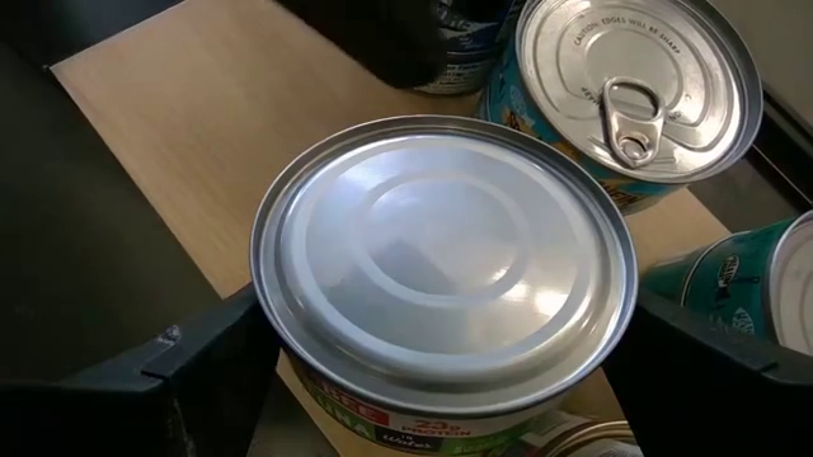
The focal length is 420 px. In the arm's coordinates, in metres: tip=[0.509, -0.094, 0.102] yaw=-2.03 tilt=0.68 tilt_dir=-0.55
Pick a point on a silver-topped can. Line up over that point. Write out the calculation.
Silver-topped can: pixel (445, 272)
Going straight down, the gripper lands at: (444, 298)
Gap right in the picture ≈ -0.004 m
Gap up in the picture ≈ 0.001 m
Picture right, in the arm's axes = (cos(yaw), sin(yaw)) = (cos(-2.03), sin(-2.03)) = (-0.443, -0.896)
Picture up, in the arm's axes = (-sin(yaw), cos(yaw)) = (0.896, -0.443)
Move = gap right × picture right + gap up × picture up = -0.004 × (-0.443, -0.896) + 0.001 × (0.896, -0.443) = (0.003, 0.003) m
Target = tip + move = (0.509, -0.094) + (0.003, 0.003) = (0.512, -0.091) m
Distance to move = √(0.003² + 0.003²) = 0.004 m
Already lined up (within 0.02 m)? 0.004 < 0.02, so yes
